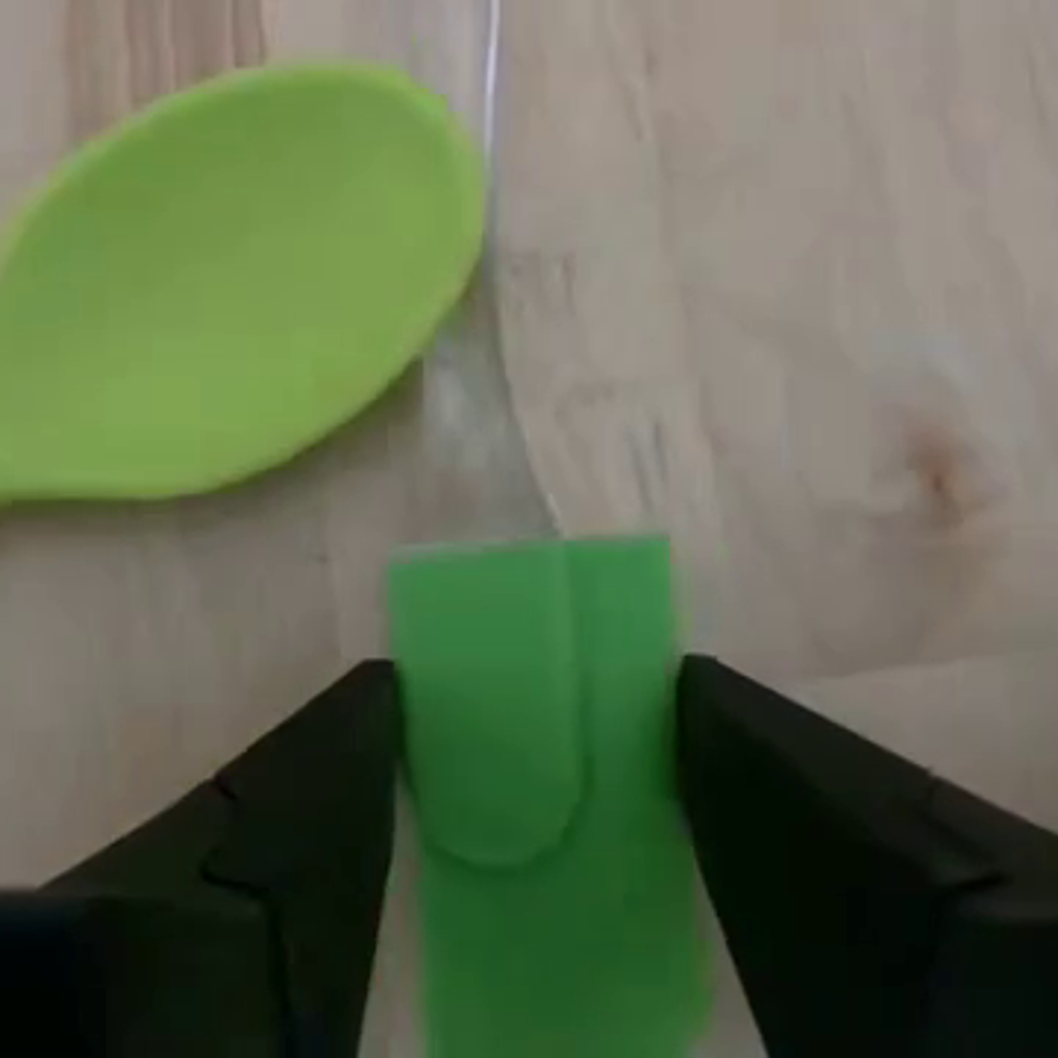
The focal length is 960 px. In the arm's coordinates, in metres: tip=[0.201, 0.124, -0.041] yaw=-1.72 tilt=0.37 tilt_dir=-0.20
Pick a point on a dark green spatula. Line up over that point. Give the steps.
Dark green spatula: pixel (542, 636)
Spot straight below the gripper: (534, 697)
Offset right in the picture ≈ -0.001 m
Offset up in the picture ≈ 0.008 m
Picture right, in the arm's axes = (cos(yaw), sin(yaw)) = (cos(-1.72), sin(-1.72)) = (-0.149, -0.989)
Picture up, in the arm's axes = (-sin(yaw), cos(yaw)) = (0.989, -0.149)
Move = offset right * picture right + offset up * picture up = -0.001 * (-0.149, -0.989) + 0.008 * (0.989, -0.149) = (0.008, 0.000) m
Goal = tip + move = (0.201, 0.124) + (0.008, 0.000) = (0.209, 0.124) m
Distance to move = sqrt(0.008^2 + 0.000^2) = 0.008 m
Already lined up (within 0.02 m)? 0.008 < 0.02, so yes
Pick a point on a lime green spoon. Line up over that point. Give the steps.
Lime green spoon: pixel (201, 280)
Spot straight below the gripper: (534, 697)
Offset right in the picture ≈ -0.040 m
Offset up in the picture ≈ 0.048 m
Picture right, in the arm's axes = (cos(yaw), sin(yaw)) = (cos(-1.72), sin(-1.72)) = (-0.149, -0.989)
Picture up, in the arm's axes = (-sin(yaw), cos(yaw)) = (0.989, -0.149)
Move = offset right * picture right + offset up * picture up = -0.040 * (-0.149, -0.989) + 0.048 * (0.989, -0.149) = (0.053, 0.032) m
Goal = tip + move = (0.201, 0.124) + (0.053, 0.032) = (0.254, 0.156) m
Distance to move = sqrt(0.053^2 + 0.032^2) = 0.062 m
Already lined up (within 0.02 m)? 0.062 >= 0.02, so no
